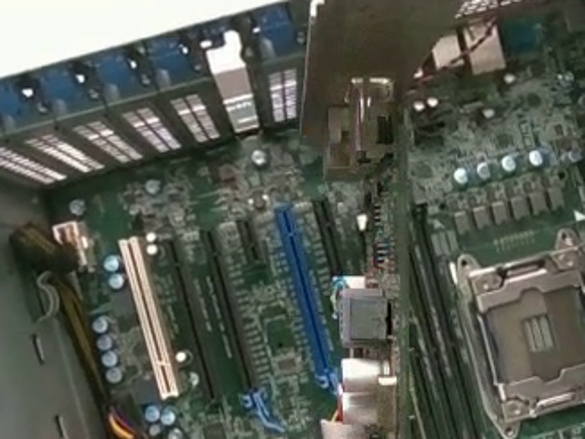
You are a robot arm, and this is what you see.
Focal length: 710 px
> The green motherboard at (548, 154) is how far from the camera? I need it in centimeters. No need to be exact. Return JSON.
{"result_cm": 38}
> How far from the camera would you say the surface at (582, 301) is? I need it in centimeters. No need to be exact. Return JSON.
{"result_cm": 37}
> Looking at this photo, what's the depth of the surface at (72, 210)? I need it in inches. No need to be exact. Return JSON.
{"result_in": 15}
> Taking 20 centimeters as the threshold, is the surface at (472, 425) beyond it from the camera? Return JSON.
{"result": true}
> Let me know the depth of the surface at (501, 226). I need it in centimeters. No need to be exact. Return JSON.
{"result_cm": 38}
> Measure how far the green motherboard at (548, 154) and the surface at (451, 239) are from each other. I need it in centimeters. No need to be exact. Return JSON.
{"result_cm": 7}
